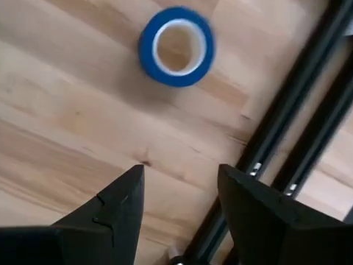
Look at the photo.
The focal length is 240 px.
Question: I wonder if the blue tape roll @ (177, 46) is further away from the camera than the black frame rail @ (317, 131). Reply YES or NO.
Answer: NO

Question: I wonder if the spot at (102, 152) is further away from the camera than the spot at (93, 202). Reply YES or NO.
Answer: YES

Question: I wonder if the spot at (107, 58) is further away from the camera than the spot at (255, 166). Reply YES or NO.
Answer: NO

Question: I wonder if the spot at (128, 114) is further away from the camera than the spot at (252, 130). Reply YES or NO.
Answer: NO

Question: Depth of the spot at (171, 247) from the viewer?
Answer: 26.6 cm

